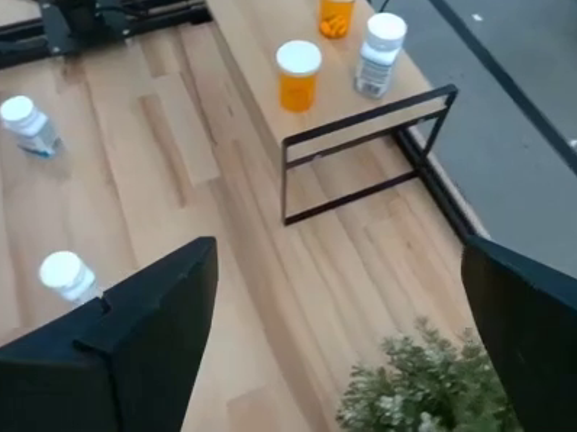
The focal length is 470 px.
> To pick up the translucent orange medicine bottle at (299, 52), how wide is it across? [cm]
roughly 3.6cm
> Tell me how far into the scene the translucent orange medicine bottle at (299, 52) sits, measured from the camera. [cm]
roughly 47.6cm
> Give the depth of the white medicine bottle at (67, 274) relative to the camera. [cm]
roughly 47.6cm
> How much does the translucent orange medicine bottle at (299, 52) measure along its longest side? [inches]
roughly 2.9in
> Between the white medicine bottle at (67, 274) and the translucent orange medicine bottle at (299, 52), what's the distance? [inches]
roughly 12.8in
